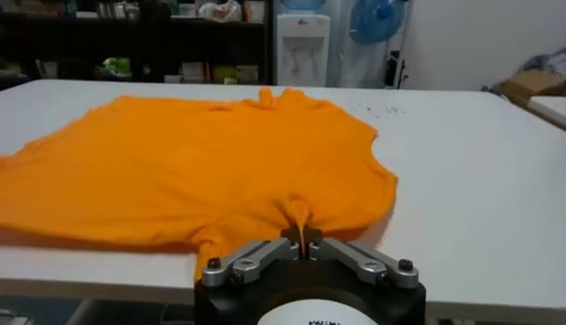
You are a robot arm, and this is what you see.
[request] camera distance: the spot at pixel x=405, y=215 less than the spot at pixel x=288, y=62? Format: JSON
[reply] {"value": true}
[request] Taking depth into account, what's the distance between the spot at pixel x=25, y=286 and the spot at pixel x=288, y=62 in centimetres? Format: JSON
[reply] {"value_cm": 165.2}
[request] If I'm looking through this camera, how far away is the spot at pixel x=363, y=222 in centimetres? Format: JSON
[reply] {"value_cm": 29.4}
[request] Estimate, in the real 3D scene, the distance from the spot at pixel x=167, y=142 to the spot at pixel x=110, y=227. Give it in centimetres. Format: JSON
[reply] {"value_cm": 19.5}
[request] Who's farther from the camera here, the spot at pixel x=32, y=140 or the spot at pixel x=25, y=286? Format: JSON
[reply] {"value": "spot at pixel x=32, y=140"}
[request] the depth at the spot at pixel x=110, y=227 in centimetres? Format: JSON
[reply] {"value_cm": 29.4}
[request] Estimate depth: the spot at pixel x=167, y=142. Give it in centimetres. Format: JSON
[reply] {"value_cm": 46.1}
[request] The spot at pixel x=363, y=222 and the spot at pixel x=405, y=215: distance in centimetres? Format: JSON
[reply] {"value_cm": 6.2}
